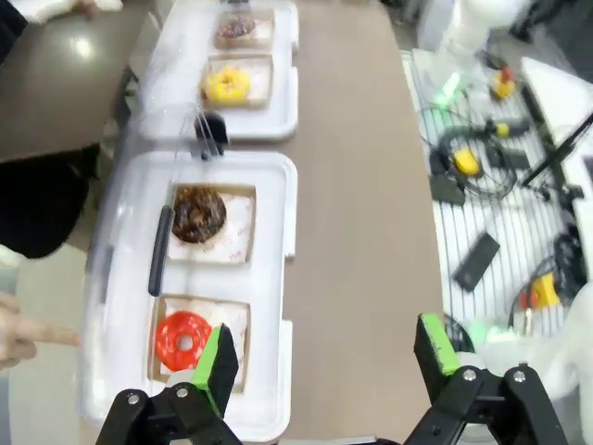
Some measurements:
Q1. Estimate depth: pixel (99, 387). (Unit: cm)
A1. The depth of pixel (99, 387) is 37.8 cm.

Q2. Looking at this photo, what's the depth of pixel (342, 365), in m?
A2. Pixel (342, 365) has a depth from the camera of 0.473 m.

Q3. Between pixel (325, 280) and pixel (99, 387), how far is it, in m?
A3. Pixel (325, 280) lies at a distance from pixel (99, 387) of about 0.378 m.

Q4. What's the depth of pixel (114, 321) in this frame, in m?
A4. From the viewpoint of this photo, pixel (114, 321) is 0.422 m away.

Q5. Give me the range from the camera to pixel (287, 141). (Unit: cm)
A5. The camera sees pixel (287, 141) at a depth of 61.2 cm.

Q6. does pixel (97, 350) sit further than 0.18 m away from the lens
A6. yes

